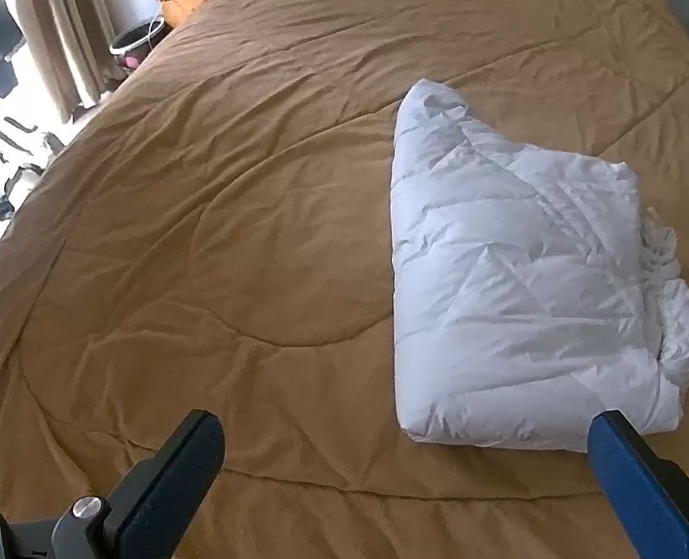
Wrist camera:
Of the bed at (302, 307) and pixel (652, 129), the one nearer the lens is the bed at (302, 307).
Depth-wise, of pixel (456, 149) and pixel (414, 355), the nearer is pixel (414, 355).
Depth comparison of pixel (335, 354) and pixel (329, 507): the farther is pixel (335, 354).
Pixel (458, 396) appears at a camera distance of 32.6 cm.
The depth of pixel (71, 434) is 38.5 cm.
